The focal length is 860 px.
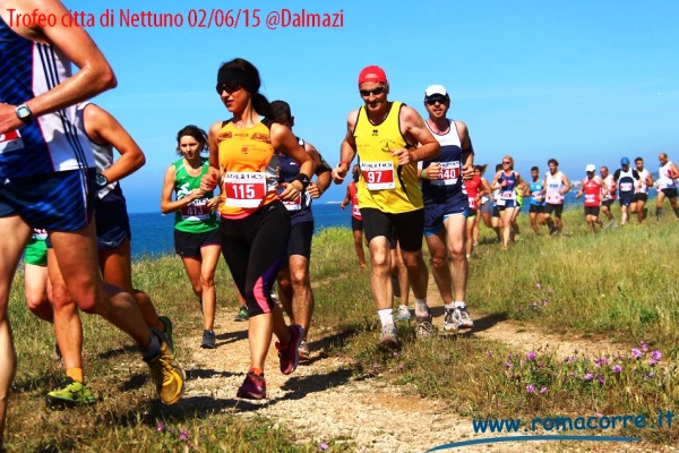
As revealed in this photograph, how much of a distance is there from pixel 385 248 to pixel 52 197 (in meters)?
3.68

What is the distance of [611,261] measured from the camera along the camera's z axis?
10.8 metres

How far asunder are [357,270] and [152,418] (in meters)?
10.5

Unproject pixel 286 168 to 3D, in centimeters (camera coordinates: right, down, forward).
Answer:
(-51, -57, 831)

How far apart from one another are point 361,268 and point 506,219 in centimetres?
506

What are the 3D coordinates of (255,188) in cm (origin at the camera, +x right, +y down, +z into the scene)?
(-58, -26, 590)

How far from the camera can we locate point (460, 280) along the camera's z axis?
858 cm

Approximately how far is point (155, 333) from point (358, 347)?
107 inches

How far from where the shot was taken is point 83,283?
4297 millimetres

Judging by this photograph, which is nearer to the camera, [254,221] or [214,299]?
[254,221]

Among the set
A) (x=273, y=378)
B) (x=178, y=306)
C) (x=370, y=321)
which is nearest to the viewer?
(x=273, y=378)

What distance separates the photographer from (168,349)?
16.7 feet

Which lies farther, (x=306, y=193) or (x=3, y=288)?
(x=306, y=193)

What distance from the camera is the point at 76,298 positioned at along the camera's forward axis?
4.36m

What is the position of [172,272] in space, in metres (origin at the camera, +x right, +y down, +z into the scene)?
(-2.97, 0.82, 15.25)

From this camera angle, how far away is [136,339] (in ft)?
16.0

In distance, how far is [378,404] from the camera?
18.4 feet

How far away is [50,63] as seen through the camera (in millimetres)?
4035

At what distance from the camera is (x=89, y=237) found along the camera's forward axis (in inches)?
167

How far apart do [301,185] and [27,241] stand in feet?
7.28

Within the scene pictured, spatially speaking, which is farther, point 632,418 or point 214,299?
point 214,299

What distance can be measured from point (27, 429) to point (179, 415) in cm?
86

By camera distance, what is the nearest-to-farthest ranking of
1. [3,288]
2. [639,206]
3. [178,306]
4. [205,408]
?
[3,288]
[205,408]
[178,306]
[639,206]
